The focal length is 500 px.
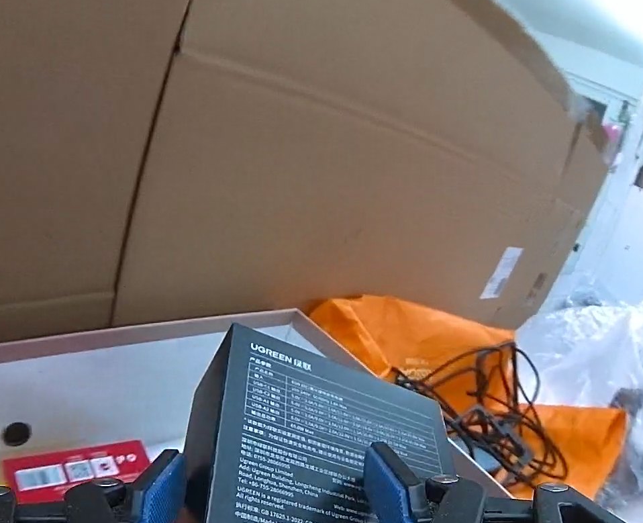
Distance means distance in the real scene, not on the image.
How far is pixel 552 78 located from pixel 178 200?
523 mm

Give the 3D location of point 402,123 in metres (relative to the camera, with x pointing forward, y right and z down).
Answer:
(0.423, 0.071, -0.121)

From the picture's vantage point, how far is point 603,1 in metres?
1.828

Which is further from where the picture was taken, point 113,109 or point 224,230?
point 224,230

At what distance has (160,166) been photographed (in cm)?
29.0

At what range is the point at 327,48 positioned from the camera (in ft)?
1.096

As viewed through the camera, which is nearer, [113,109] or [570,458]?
[113,109]

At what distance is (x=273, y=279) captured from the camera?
40.3 cm

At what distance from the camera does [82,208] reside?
0.870 feet

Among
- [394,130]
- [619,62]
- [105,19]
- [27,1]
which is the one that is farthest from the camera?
[619,62]

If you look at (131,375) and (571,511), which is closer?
(571,511)

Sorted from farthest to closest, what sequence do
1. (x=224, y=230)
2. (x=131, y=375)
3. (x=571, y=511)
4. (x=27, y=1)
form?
(x=224, y=230)
(x=131, y=375)
(x=27, y=1)
(x=571, y=511)

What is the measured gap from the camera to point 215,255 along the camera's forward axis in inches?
13.87

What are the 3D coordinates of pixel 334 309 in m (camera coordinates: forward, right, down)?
(0.425, 0.011, 0.040)

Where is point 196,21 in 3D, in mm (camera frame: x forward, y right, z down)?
(260, -67, -141)

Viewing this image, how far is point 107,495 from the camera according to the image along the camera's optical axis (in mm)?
91

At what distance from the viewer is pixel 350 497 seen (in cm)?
13.0

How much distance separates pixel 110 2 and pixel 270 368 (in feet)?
0.671

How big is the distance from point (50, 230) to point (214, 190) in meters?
0.112

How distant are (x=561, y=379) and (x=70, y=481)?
636 millimetres

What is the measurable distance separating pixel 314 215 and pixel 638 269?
1364mm

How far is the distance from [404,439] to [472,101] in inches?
16.23

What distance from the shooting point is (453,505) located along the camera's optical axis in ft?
0.277
